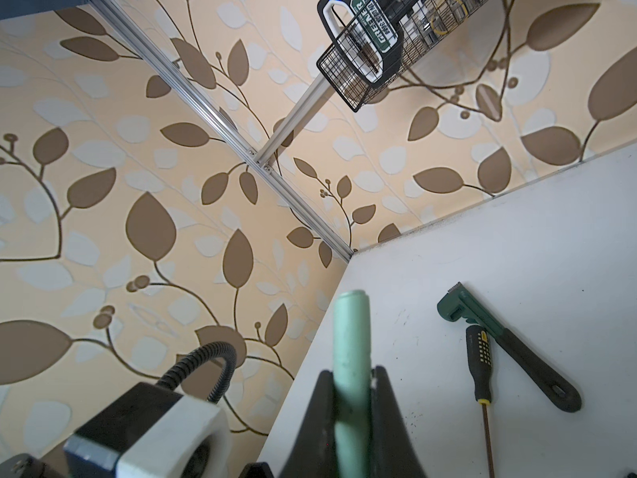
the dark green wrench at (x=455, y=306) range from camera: 411 mm
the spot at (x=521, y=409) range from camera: 278 mm
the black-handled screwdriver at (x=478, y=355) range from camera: 328 mm
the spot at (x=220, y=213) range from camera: 768 mm
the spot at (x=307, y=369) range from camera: 665 mm
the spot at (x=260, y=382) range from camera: 711 mm
